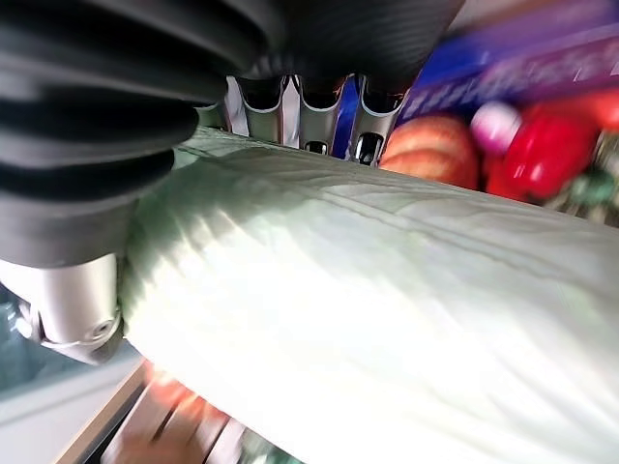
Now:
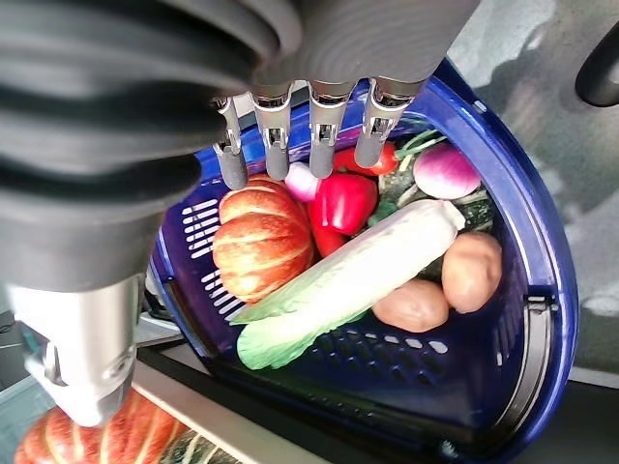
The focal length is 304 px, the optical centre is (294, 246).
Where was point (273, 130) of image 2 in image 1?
moved
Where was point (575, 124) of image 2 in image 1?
out of view
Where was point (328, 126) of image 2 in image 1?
moved
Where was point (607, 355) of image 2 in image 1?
out of view
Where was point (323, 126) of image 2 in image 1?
moved
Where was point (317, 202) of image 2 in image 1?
[512, 156]
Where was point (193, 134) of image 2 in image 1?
on the gripper
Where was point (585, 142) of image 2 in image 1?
out of view
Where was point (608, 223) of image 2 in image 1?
out of view
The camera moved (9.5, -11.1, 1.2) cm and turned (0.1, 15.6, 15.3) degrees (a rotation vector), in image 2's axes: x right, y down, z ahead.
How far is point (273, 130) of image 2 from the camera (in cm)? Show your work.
In image 1: it moved, so can't triangulate
Depth ≈ 14.4 cm
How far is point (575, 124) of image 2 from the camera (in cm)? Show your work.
In image 1: out of view, so can't triangulate
Depth ≈ 47.6 cm
